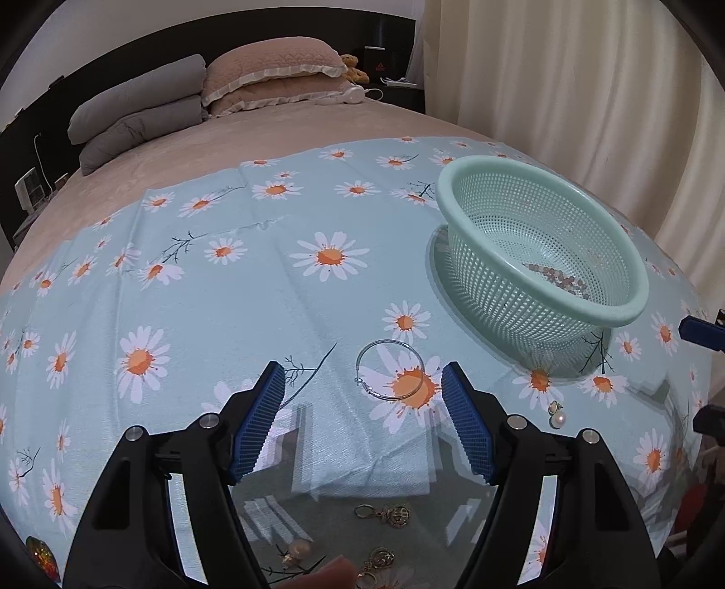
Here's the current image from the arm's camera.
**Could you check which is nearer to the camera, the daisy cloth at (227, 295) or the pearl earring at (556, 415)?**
The pearl earring

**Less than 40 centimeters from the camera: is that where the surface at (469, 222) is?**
Yep

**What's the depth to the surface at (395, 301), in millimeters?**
Around 211 millimeters

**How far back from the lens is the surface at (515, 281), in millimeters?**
Around 137 millimeters

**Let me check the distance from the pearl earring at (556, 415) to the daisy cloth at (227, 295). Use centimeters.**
Around 26.5 centimeters

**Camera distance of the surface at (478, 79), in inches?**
Around 39.8 inches

